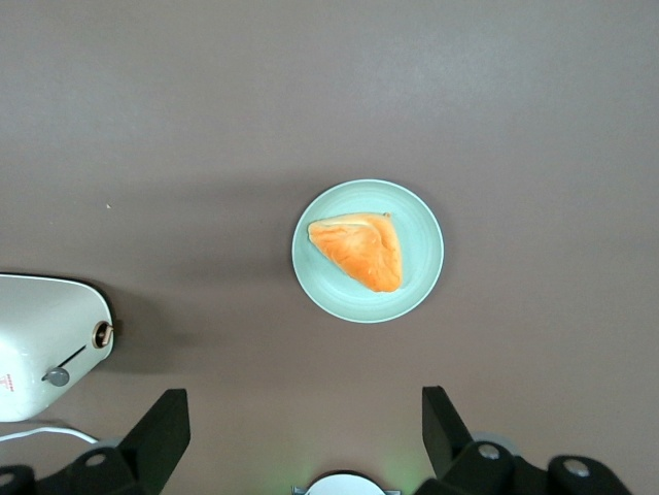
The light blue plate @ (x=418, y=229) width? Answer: roughly 202mm
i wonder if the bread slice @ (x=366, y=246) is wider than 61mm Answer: yes
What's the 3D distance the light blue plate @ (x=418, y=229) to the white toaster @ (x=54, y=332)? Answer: It comes to 477mm.
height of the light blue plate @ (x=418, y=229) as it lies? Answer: I'd say 15mm.
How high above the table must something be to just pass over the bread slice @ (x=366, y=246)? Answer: Its top is 41mm up.
